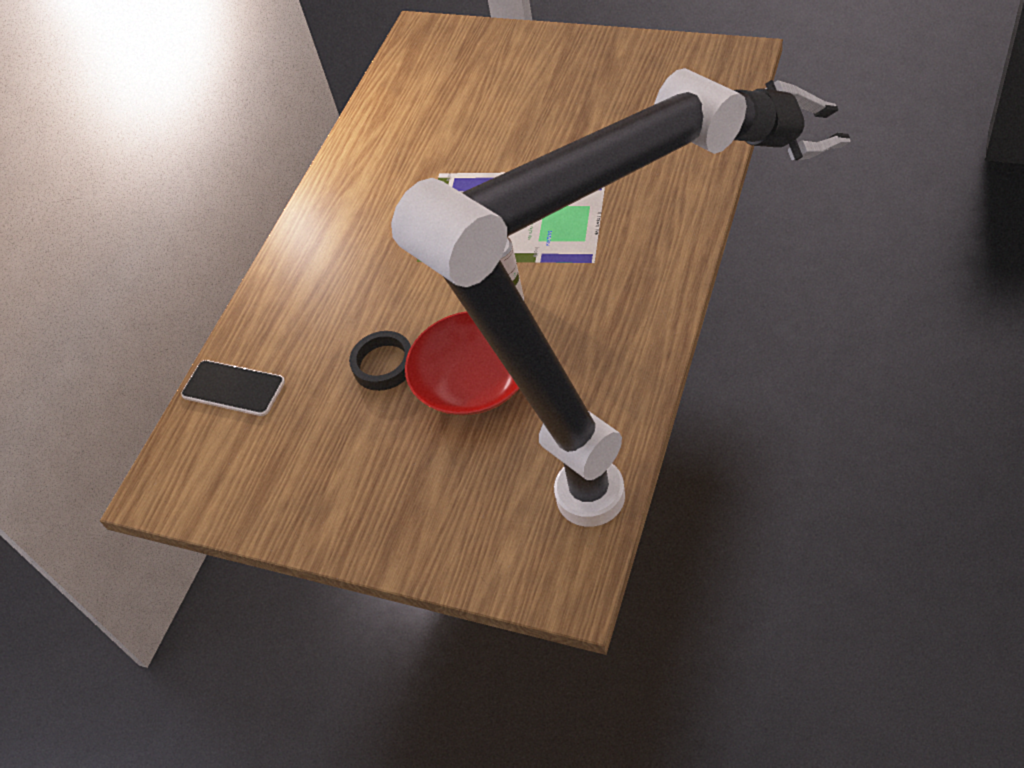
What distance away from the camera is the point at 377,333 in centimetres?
173.8

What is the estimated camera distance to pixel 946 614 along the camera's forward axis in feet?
6.79

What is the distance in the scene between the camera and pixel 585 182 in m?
1.10

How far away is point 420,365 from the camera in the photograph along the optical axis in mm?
1685

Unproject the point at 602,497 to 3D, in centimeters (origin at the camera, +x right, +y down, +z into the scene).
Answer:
(12.1, 15.2, 149.1)

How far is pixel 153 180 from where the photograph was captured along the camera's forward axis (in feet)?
6.59

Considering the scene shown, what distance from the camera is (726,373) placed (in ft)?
8.09

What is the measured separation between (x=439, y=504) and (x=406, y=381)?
23.0 centimetres

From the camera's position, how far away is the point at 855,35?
10.085 ft

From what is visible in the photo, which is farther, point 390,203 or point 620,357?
point 390,203

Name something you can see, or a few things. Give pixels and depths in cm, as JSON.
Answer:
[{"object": "bowl", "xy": [457, 368], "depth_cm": 169.9}]

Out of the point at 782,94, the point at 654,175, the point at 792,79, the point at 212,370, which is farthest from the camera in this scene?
the point at 792,79

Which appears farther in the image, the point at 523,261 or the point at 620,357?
the point at 523,261

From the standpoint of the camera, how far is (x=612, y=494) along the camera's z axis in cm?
149.1

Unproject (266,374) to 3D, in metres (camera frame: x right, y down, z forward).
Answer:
(-0.384, -0.015, 1.744)

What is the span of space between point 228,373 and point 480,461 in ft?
1.48

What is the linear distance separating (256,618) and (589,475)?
1137 millimetres

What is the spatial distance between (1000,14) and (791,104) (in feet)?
6.72
